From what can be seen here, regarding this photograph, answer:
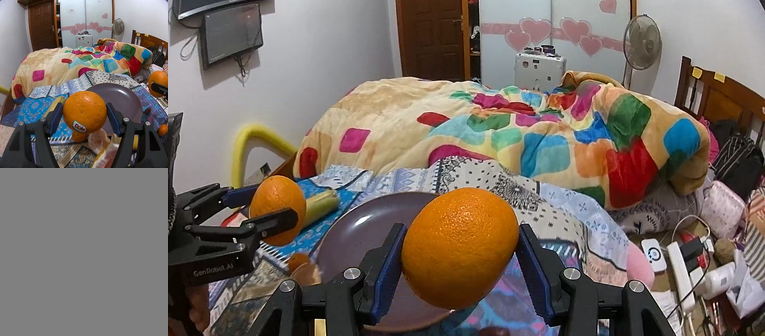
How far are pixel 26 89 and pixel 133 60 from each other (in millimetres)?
858

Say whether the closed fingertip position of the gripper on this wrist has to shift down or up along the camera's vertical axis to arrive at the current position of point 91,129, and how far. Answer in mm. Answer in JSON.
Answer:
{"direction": "down", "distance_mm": 24}

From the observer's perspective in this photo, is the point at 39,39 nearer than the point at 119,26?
No

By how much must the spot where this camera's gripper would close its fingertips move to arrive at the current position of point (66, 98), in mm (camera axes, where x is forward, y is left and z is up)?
(117, 58, -14)

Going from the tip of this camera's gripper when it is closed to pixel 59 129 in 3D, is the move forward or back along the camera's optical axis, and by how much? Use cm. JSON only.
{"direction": "forward", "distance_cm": 5.2}

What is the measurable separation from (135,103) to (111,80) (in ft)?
0.61

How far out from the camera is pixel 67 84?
16.41 inches

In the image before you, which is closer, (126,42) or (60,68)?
(60,68)

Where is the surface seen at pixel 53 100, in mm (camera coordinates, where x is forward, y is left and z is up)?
(261, 109, -58)

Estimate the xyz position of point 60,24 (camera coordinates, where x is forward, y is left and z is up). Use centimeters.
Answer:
(144.5, 57.2, 142.0)

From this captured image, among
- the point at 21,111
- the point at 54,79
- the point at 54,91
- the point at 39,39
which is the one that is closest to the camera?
the point at 21,111

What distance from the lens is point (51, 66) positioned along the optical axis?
19.79 inches

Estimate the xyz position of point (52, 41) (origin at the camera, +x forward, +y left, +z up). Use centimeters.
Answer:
(210.3, 99.4, 133.6)

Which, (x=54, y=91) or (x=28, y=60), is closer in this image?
(x=54, y=91)

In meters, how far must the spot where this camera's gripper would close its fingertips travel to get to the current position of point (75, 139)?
0.09

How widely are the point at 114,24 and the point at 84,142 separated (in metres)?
1.86

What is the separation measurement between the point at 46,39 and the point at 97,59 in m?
2.27

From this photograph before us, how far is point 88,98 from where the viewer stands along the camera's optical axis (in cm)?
10.3

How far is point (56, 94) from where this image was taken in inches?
15.68

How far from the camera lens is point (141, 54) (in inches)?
19.38

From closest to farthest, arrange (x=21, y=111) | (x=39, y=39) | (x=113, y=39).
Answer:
(x=21, y=111)
(x=113, y=39)
(x=39, y=39)

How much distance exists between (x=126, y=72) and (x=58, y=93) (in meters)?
0.47

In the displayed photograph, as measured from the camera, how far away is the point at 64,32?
5.253 feet

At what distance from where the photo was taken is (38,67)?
19.61 inches

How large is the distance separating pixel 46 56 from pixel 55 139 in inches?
26.07

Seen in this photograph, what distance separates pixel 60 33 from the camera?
5.250 feet

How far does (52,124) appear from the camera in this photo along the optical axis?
0.07m
